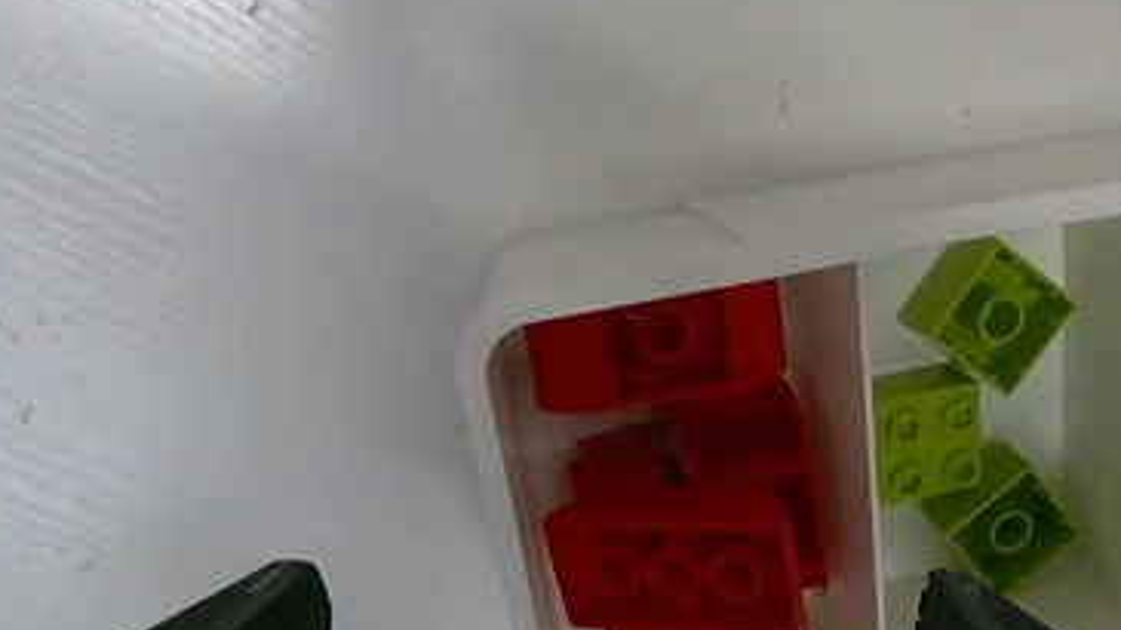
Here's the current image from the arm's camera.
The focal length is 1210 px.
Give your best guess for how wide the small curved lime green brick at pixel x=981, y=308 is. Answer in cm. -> 3.8 cm
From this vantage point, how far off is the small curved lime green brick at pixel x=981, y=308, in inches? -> 12.7 in
